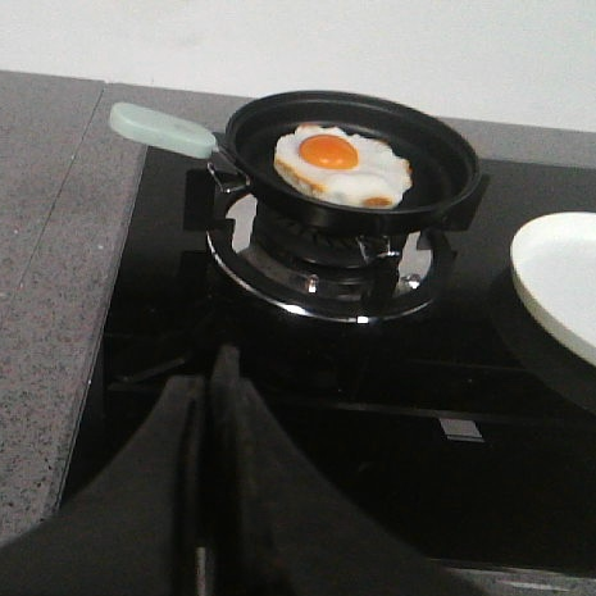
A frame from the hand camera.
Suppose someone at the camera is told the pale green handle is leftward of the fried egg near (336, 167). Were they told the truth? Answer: Yes
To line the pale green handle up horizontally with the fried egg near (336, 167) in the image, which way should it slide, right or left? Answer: Right
